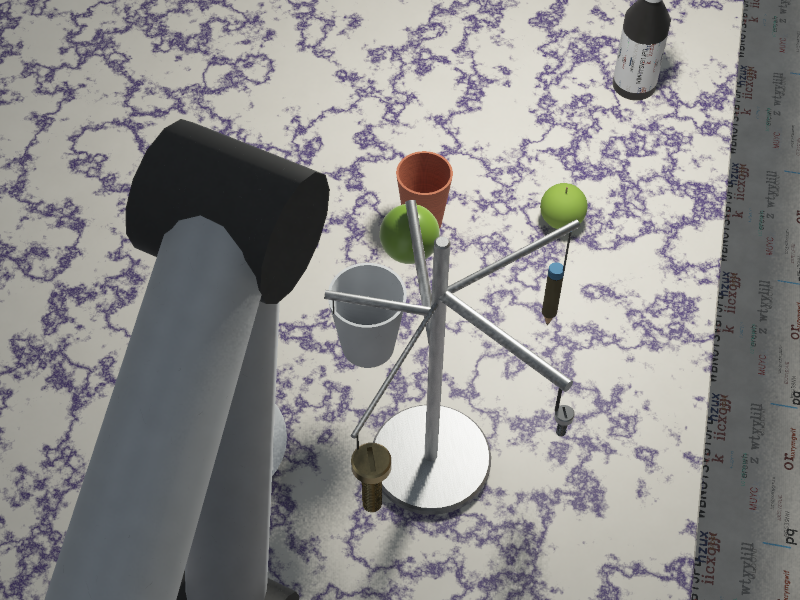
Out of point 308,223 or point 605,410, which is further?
point 605,410

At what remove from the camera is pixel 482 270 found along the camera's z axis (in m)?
1.392

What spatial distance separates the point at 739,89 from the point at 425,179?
1303 millimetres

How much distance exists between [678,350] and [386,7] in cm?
71.0

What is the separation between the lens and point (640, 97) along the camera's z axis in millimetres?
1997

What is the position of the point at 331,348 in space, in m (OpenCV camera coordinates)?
(-0.086, 0.061, 1.759)

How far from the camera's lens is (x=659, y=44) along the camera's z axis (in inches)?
75.49

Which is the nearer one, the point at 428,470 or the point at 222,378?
the point at 222,378

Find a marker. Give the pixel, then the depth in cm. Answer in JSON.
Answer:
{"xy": [552, 291], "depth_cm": 149.3}

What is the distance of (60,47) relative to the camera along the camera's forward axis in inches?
80.82

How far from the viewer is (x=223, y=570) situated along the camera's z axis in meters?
1.308

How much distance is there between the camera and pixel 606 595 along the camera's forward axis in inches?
62.01

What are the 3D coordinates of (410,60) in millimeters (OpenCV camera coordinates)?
(15, -347, 2043)

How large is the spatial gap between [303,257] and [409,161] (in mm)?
774

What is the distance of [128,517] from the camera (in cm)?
87.9

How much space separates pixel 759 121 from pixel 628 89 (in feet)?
3.224

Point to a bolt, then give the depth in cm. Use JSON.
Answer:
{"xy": [371, 472], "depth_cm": 130.6}

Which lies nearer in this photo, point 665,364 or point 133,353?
point 133,353

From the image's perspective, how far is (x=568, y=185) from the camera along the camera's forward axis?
72.52 inches
